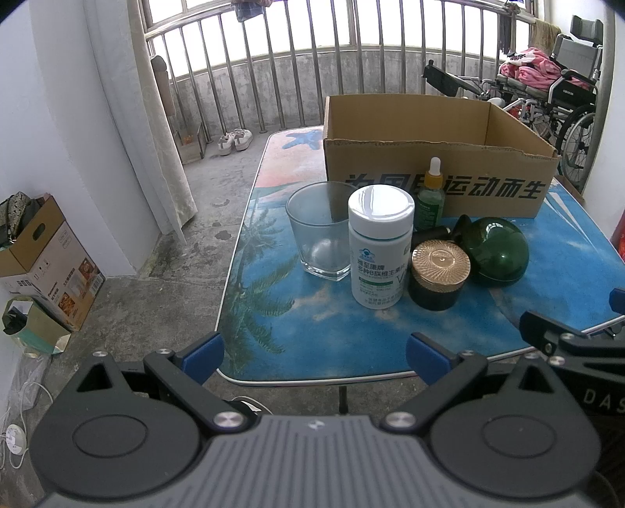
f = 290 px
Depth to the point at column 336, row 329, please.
10.8 inches
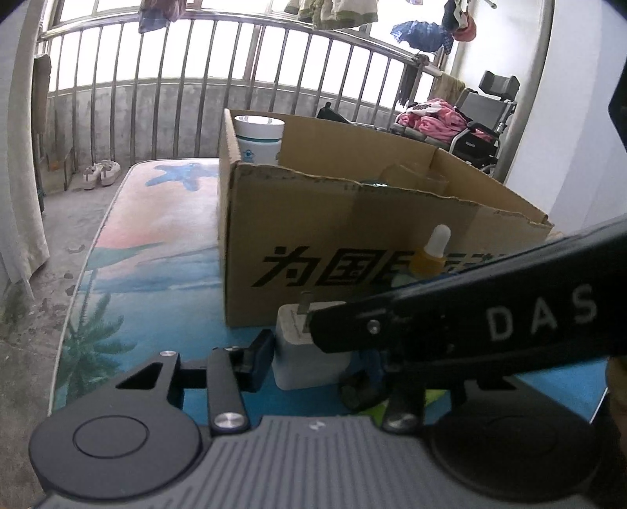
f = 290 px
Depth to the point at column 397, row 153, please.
15.2 inches
